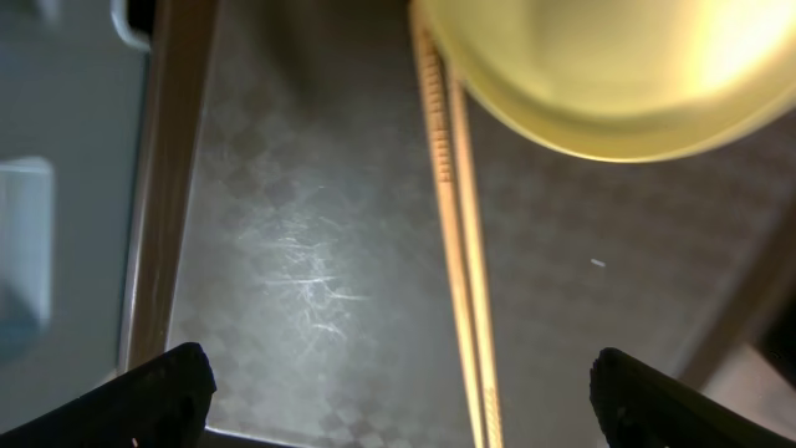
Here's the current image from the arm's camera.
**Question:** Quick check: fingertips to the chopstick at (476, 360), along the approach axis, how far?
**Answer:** approximately 0.094 m

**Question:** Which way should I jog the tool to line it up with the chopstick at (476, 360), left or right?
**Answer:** right

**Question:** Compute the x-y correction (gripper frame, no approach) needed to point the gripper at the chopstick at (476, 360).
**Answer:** 0.042 m to the right, 0.091 m down

